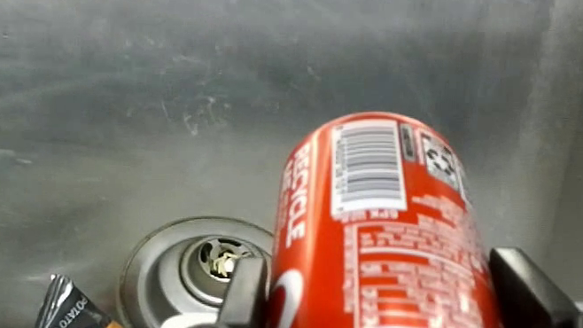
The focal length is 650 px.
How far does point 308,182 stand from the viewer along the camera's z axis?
16.6 cm

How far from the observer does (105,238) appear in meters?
0.356

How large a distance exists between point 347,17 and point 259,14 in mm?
41

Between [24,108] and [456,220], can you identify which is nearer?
[456,220]

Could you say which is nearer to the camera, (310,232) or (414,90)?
(310,232)

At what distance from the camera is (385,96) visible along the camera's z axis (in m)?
0.322

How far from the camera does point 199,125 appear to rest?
326mm

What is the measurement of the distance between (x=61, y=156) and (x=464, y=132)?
0.674ft

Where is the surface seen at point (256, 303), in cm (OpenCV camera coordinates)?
(-0.8, 3.1, 13.9)

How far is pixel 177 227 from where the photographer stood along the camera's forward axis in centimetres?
35.7

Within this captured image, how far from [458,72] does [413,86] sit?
22 mm

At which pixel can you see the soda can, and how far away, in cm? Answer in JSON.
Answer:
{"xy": [392, 258], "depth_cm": 13.7}

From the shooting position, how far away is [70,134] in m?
0.326

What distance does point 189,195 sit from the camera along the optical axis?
34.5 cm

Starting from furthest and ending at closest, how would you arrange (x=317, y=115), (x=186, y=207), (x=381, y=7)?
(x=186, y=207), (x=317, y=115), (x=381, y=7)

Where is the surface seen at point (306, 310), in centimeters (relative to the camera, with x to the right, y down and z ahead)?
(0.3, 3.1, 13.4)

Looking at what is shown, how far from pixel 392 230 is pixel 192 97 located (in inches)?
7.69

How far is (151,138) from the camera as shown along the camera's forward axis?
12.96 inches
